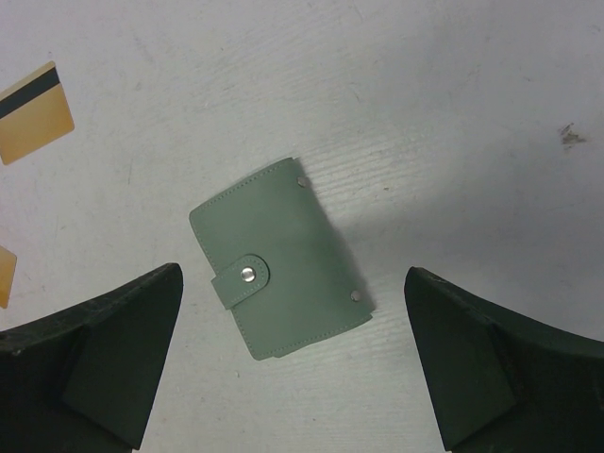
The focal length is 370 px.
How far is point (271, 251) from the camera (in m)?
0.223
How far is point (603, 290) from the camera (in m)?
0.180
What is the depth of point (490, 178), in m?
0.190
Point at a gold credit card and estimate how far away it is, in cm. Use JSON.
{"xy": [34, 109], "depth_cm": 28.5}
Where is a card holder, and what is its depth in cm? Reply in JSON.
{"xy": [288, 283], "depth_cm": 22.0}
